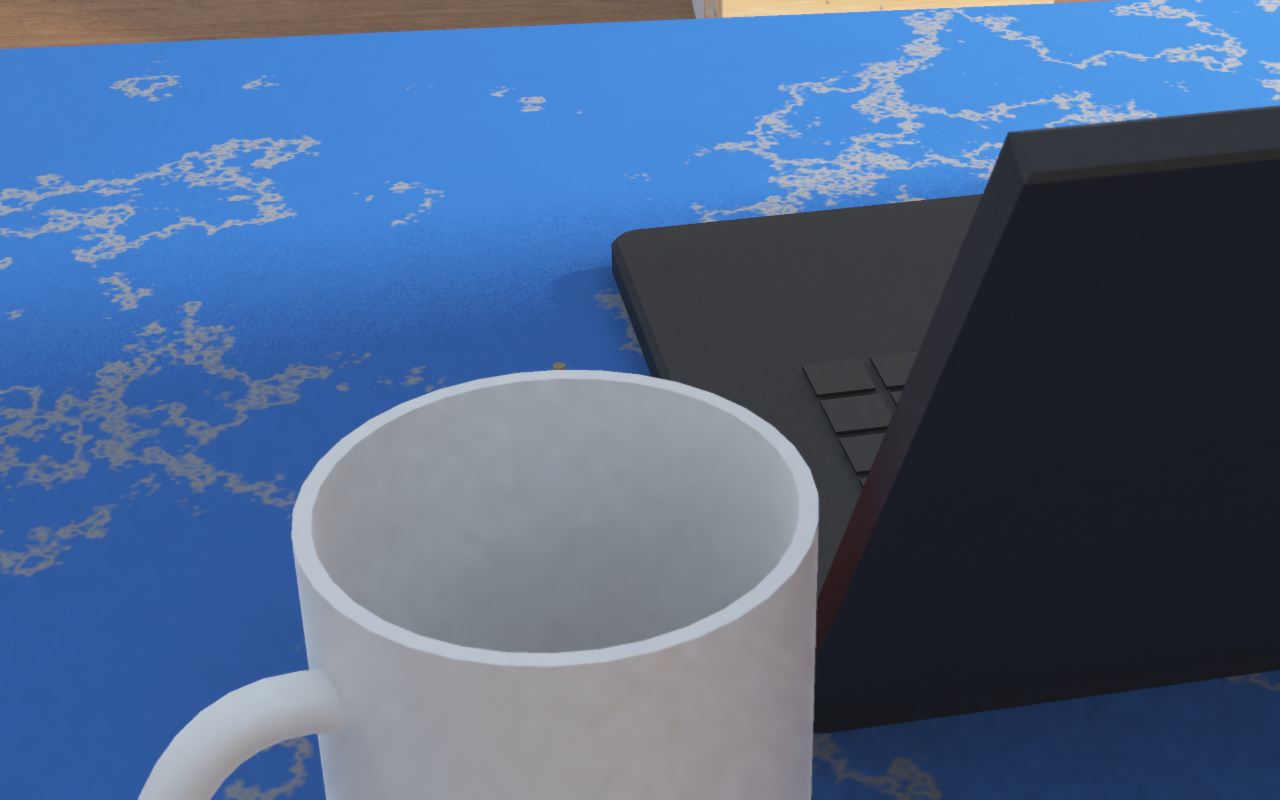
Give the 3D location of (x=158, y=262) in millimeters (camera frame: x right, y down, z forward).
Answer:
(-150, -43, 648)

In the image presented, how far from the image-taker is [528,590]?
0.381 m

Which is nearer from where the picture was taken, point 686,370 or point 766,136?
point 686,370

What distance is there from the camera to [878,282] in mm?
600

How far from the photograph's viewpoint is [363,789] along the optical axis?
0.320 m

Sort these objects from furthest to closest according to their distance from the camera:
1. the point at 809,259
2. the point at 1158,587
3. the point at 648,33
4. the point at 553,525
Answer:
the point at 648,33, the point at 809,259, the point at 1158,587, the point at 553,525

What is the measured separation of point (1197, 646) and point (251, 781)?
20.3 centimetres

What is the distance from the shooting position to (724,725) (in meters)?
0.308

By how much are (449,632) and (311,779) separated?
0.081 meters

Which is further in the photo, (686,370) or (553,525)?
(686,370)

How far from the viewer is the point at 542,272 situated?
2.087 ft

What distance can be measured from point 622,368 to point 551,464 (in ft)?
0.717

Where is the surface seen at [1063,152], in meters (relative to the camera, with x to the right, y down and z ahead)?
(0.053, -0.031, 0.260)

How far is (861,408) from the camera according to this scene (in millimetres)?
539

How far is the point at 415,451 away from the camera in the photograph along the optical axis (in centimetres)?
35.5

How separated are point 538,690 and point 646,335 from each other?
0.962 feet

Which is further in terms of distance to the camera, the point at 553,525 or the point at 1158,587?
the point at 1158,587

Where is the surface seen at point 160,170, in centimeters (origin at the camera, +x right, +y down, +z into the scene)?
(-16.3, -7.8, 70.7)

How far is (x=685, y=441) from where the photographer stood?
358mm

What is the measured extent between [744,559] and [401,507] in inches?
2.36

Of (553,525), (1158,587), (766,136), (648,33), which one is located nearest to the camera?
(553,525)

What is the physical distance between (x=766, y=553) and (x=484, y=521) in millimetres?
53

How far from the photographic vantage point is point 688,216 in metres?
0.667
